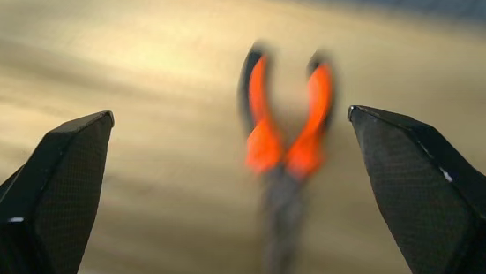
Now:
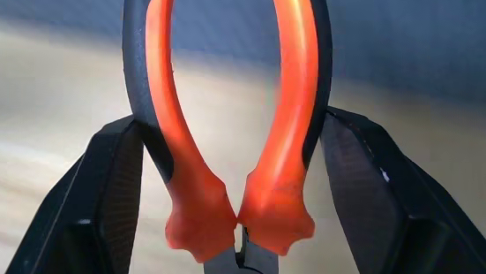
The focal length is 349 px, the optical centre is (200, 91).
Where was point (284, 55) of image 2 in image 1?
moved
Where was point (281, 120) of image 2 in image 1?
moved
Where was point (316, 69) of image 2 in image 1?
moved
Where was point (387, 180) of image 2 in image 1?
on the gripper
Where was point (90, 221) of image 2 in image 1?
on the gripper
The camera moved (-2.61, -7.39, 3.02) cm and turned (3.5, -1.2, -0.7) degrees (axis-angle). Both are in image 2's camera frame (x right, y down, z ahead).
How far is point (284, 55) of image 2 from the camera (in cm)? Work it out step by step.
In image 1: it moved, so can't triangulate
Estimated depth ≈ 9.1 cm
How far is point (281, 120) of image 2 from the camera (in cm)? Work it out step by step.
In image 1: it moved, so can't triangulate
Estimated depth ≈ 8.8 cm
